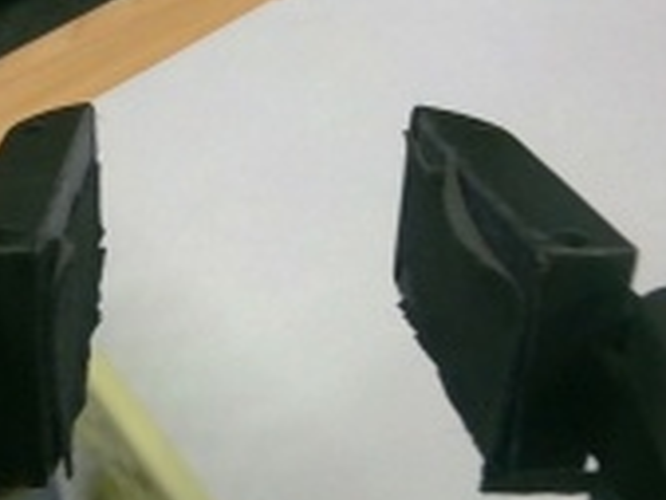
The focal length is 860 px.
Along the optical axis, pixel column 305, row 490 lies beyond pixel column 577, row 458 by 154 mm.
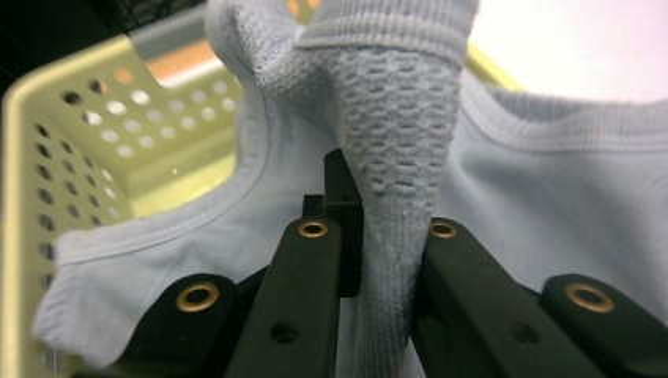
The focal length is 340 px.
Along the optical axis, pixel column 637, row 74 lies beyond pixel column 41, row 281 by 110 mm.
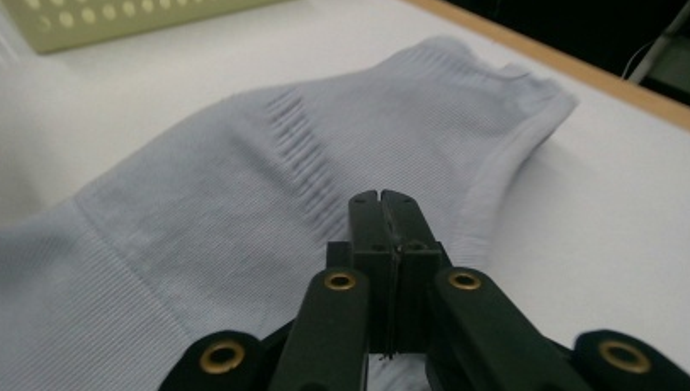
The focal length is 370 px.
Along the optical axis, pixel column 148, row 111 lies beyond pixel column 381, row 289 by 168 mm.
